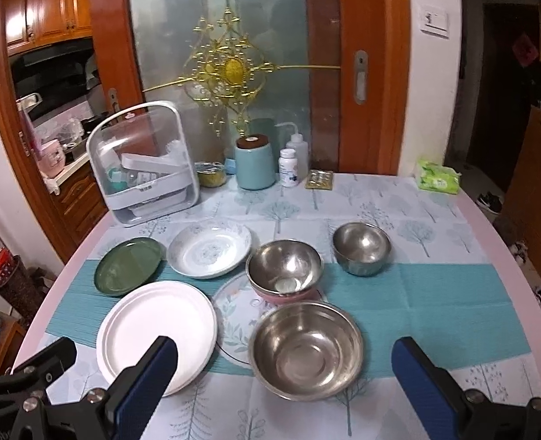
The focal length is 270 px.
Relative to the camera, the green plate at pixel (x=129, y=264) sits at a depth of 53 centimeters.
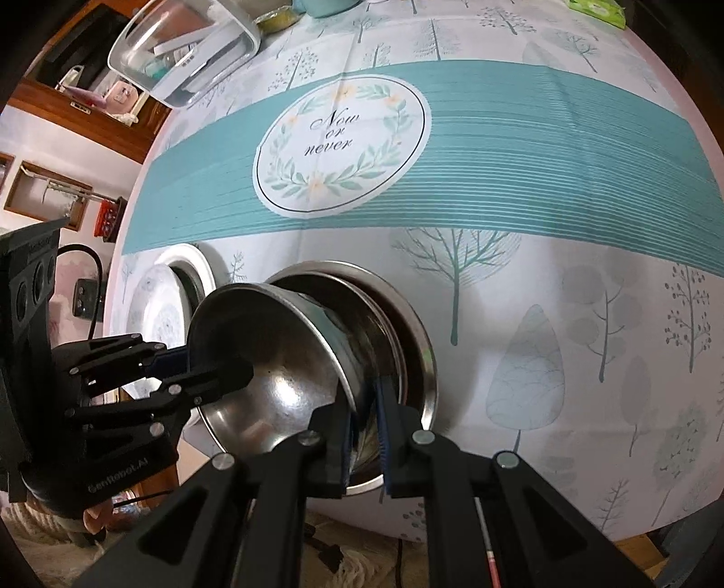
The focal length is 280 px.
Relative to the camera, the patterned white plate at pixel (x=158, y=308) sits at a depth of 29 centimeters.
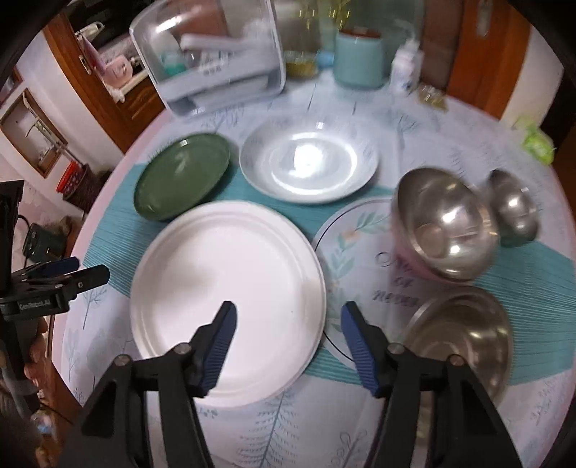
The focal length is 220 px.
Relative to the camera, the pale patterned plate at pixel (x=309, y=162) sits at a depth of 28 centimeters.
